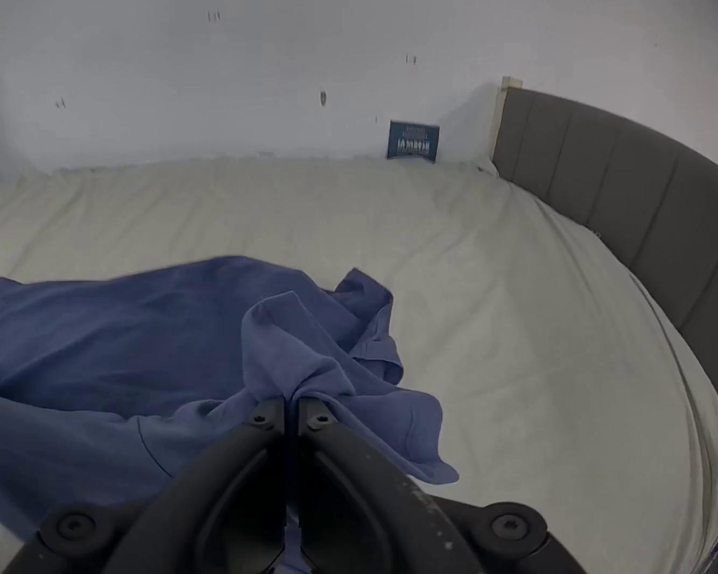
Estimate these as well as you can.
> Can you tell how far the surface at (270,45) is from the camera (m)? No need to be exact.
0.69 m.
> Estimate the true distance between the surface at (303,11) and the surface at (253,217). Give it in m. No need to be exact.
0.70 m.
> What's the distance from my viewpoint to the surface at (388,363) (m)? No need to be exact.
0.27 m.
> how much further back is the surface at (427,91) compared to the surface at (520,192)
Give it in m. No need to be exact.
0.13 m.
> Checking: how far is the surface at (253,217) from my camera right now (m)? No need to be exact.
0.49 m.
